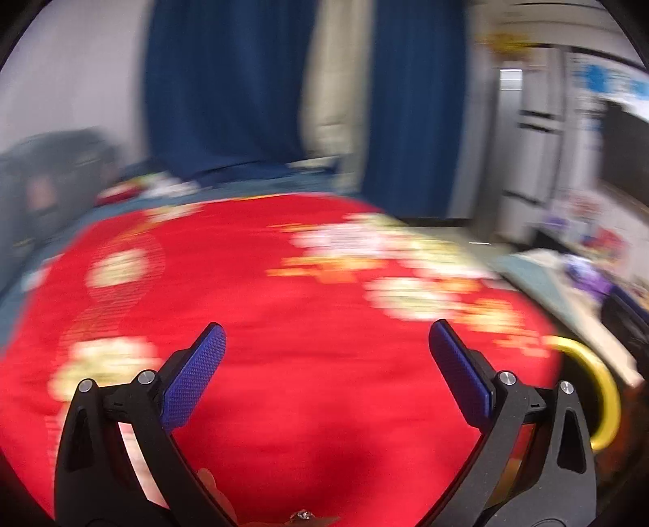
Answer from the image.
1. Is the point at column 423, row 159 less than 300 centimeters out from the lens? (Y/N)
Y.
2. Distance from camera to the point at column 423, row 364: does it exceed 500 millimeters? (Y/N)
N.
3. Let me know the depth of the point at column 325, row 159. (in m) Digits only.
1.528
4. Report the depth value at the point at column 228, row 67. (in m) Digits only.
1.167
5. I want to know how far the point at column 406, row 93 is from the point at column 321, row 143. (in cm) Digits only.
84.6
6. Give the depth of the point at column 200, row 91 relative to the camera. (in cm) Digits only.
114.7
